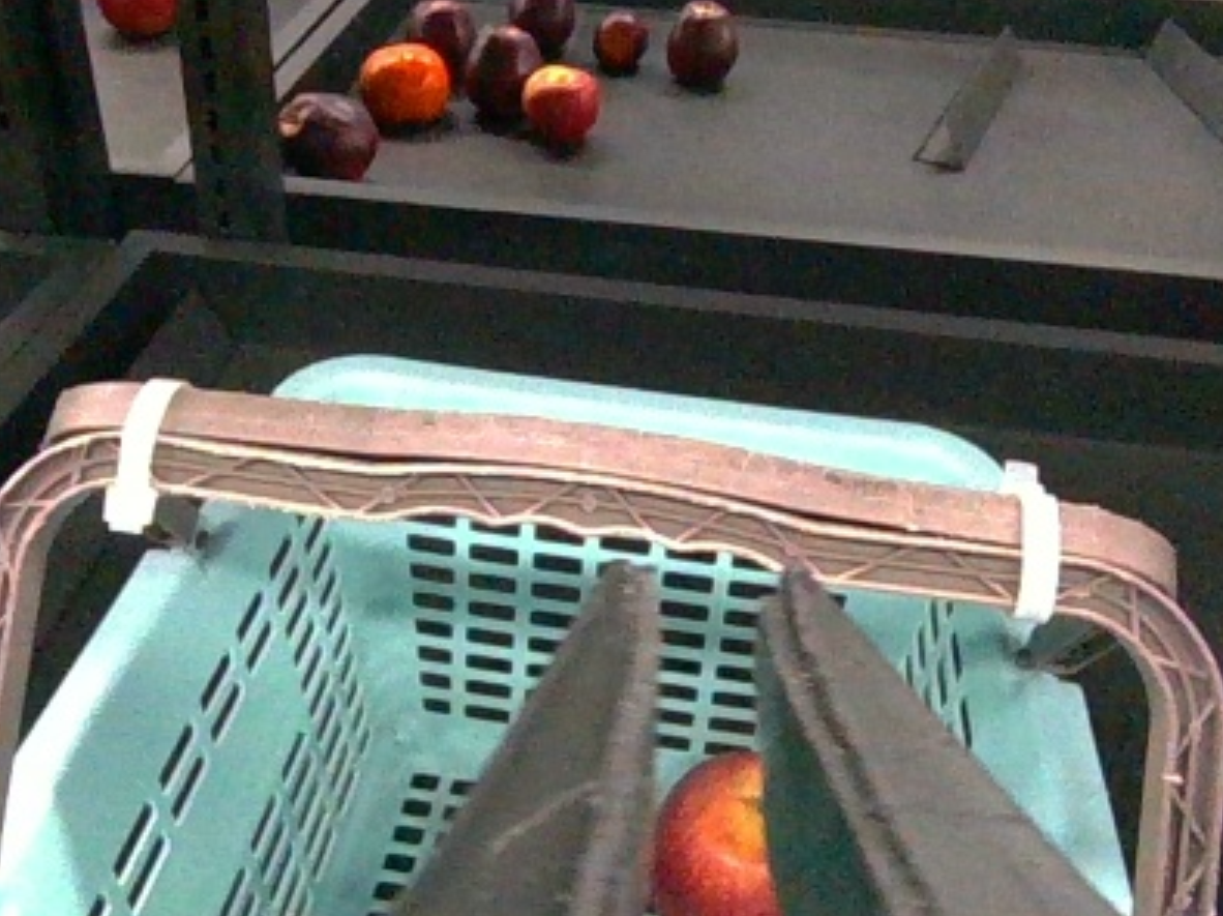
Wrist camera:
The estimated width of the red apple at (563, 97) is 2.9 in.
